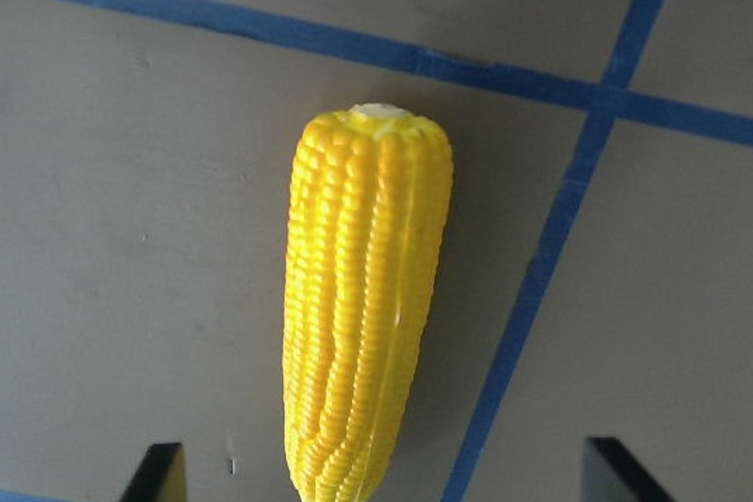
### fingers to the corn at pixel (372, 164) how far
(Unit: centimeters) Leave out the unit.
7.9

